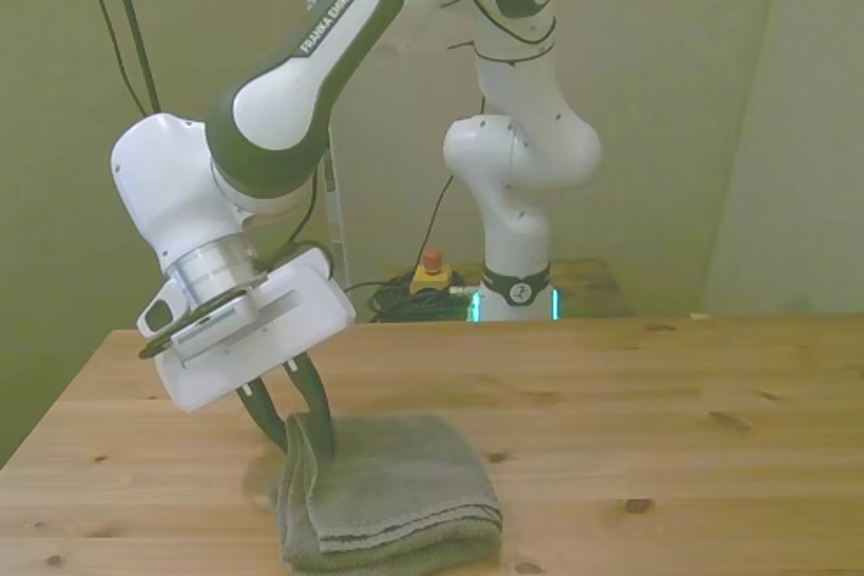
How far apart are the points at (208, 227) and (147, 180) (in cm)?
6.5
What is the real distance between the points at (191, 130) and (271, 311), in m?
0.185
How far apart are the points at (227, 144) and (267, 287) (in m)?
0.132
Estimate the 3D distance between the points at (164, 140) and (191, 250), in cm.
10.0
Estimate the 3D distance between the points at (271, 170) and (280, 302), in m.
0.126
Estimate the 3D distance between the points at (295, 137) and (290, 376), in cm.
21.8
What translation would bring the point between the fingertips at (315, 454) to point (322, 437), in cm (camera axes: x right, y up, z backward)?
0.9, 1.9, 1.7
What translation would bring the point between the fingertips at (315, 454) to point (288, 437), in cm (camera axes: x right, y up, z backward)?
-2.6, 1.7, -0.3
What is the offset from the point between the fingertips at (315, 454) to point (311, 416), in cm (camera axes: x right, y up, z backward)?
-0.1, 3.9, 1.9
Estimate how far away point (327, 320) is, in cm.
62.6
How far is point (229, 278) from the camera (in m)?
0.617
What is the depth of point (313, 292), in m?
0.623
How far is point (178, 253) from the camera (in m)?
0.611
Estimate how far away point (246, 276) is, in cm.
62.6
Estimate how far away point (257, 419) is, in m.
0.666
